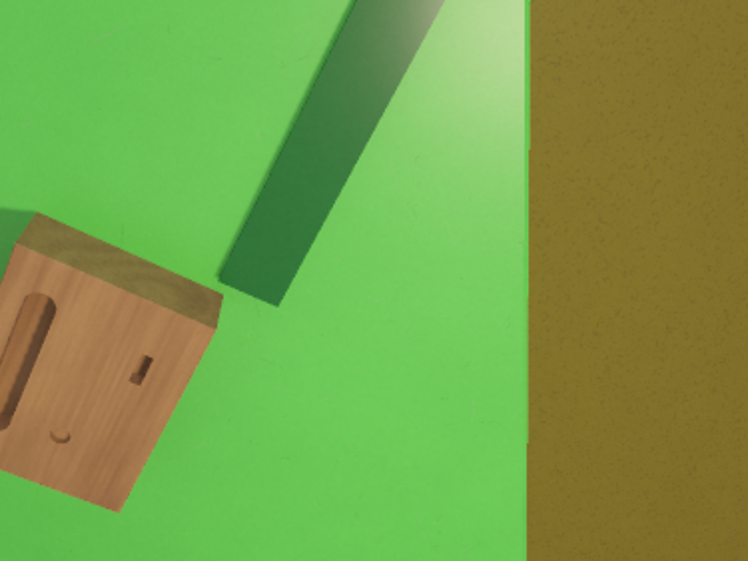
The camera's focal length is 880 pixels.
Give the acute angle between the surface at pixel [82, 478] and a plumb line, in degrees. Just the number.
90

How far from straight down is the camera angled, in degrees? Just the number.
28

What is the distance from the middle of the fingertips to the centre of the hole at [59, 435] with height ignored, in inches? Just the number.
5.5

